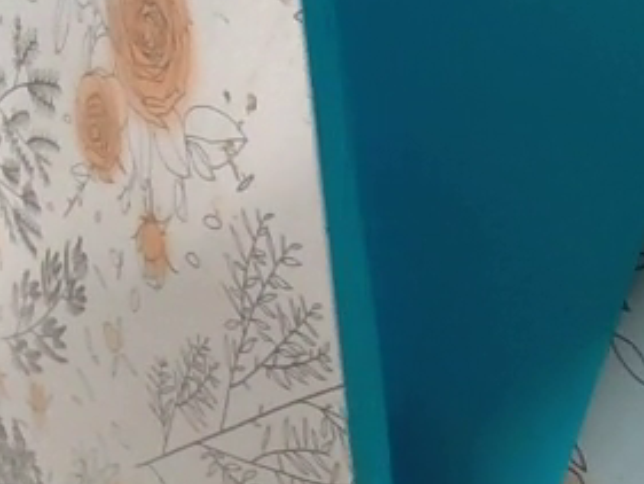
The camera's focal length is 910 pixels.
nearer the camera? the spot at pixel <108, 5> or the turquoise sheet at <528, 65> turquoise sheet at <528, 65>
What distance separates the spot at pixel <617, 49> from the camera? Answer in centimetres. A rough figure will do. 11
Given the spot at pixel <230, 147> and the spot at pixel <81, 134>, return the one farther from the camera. spot at pixel <81, 134>
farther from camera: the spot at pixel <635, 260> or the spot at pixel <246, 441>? spot at pixel <246, 441>
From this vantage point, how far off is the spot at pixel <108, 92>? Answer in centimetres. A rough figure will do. 24
